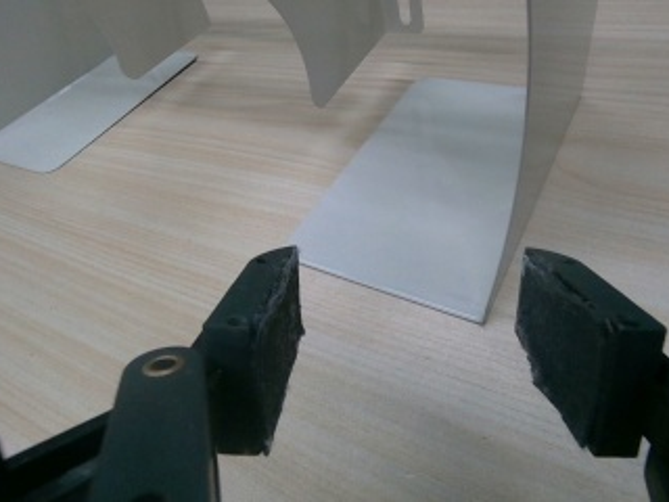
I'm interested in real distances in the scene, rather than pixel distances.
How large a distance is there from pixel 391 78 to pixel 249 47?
0.13 metres

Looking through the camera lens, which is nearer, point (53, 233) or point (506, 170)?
point (506, 170)

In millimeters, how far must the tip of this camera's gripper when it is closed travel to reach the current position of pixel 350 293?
53

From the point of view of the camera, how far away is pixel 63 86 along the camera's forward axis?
346 mm

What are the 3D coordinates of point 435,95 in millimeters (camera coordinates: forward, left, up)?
(235, -54, 82)

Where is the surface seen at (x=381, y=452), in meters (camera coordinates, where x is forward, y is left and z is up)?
(0.124, -0.013, -0.055)

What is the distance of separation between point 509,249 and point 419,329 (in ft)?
0.13

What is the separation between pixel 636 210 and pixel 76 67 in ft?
1.23

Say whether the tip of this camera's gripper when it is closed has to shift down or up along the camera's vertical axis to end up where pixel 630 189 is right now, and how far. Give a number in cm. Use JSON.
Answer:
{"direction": "up", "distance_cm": 3.0}

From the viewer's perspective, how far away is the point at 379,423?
0.13m

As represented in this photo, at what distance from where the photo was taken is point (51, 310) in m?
0.19

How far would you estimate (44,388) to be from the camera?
166 mm

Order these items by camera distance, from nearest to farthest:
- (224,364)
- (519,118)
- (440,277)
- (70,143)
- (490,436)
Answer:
(224,364)
(490,436)
(440,277)
(519,118)
(70,143)

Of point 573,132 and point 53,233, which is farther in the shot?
point 53,233

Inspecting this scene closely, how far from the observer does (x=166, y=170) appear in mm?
243

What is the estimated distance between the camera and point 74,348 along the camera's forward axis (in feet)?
0.58

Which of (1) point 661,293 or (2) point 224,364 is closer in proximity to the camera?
(2) point 224,364

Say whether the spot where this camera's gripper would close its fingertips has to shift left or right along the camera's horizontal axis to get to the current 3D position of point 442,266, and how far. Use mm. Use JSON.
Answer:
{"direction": "right", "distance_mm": 21}

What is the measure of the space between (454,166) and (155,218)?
0.456ft

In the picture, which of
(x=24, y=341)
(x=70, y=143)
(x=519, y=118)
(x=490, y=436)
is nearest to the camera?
(x=490, y=436)

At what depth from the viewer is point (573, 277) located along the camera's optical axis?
0.260 feet

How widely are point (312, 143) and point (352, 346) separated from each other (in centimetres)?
12.0

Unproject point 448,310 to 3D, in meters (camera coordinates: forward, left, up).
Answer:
(0.148, -0.038, -0.020)

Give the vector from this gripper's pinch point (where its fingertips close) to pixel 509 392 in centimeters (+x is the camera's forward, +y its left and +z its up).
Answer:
(1.4, -3.2, -3.4)

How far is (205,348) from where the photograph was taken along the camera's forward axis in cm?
7.0

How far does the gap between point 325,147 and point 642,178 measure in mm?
139

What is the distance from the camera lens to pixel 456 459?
0.387 feet
